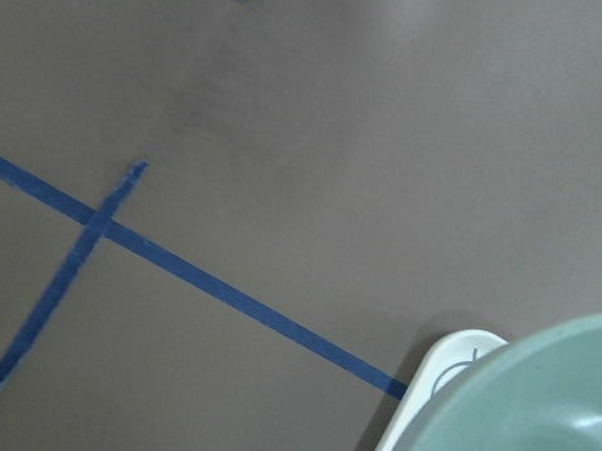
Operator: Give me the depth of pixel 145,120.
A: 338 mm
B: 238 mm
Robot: A: 338 mm
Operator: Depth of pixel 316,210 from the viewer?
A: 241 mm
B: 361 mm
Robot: B: 361 mm
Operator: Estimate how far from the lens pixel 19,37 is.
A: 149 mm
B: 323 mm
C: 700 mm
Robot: B: 323 mm
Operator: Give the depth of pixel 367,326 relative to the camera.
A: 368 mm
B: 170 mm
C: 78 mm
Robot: A: 368 mm
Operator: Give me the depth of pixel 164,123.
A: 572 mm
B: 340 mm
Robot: B: 340 mm
